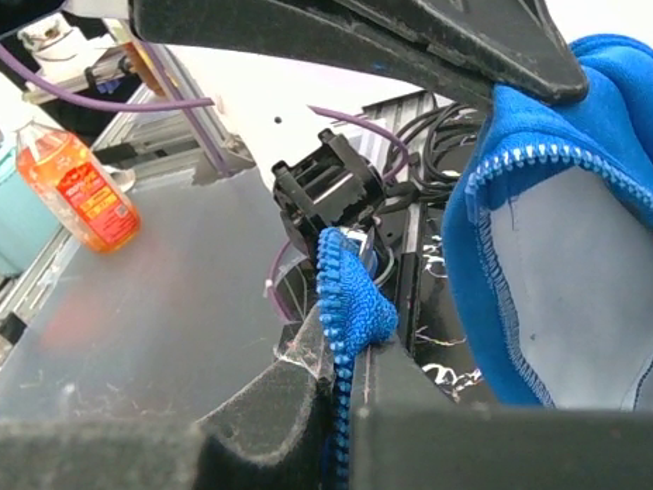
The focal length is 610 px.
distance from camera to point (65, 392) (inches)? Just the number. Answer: 25.9
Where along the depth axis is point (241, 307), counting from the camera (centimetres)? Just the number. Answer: 63.7
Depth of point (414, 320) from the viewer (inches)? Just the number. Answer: 20.6
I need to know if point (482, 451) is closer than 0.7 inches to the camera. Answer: No
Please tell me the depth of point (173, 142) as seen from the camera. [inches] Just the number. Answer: 39.5
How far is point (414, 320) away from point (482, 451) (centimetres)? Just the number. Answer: 49.9
